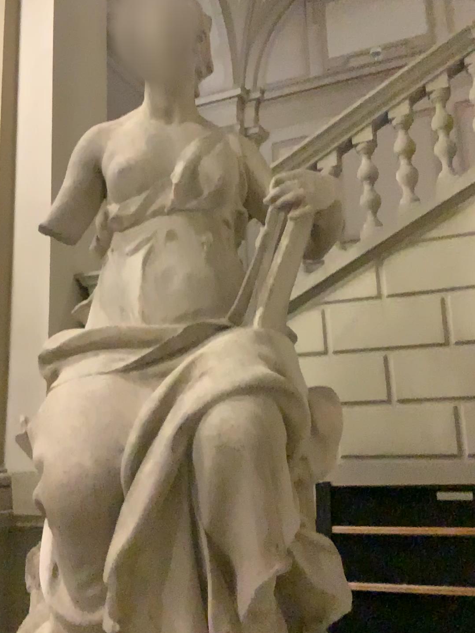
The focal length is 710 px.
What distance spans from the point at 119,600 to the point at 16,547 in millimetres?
2798

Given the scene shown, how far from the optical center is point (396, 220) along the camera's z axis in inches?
162

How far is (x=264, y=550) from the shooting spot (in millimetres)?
1943

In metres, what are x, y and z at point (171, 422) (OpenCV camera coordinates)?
(-0.19, 0.31, 2.09)

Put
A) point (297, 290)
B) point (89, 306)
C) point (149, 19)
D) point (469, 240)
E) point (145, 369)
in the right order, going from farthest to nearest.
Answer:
1. point (297, 290)
2. point (469, 240)
3. point (149, 19)
4. point (89, 306)
5. point (145, 369)

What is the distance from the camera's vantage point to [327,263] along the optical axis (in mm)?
4189

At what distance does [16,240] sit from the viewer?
4.73 metres

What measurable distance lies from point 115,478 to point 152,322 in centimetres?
64

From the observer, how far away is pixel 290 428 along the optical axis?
2199 millimetres

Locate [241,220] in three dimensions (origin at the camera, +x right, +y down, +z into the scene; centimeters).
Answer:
(2, -39, 287)

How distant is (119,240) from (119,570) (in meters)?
1.30

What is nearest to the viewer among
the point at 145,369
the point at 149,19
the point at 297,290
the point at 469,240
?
the point at 145,369

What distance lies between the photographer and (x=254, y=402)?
81.7 inches

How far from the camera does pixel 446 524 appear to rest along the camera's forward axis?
131 inches

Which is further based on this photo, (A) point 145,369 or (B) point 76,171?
(B) point 76,171

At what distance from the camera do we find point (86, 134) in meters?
2.97

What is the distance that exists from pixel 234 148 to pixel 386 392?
1769mm

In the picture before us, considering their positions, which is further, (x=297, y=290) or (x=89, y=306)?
(x=297, y=290)

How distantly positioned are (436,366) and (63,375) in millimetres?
2214

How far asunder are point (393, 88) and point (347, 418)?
202 cm

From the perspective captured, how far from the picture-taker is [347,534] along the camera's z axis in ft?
11.3

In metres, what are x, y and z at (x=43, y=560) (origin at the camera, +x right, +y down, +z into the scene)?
(-0.62, 0.78, 2.29)
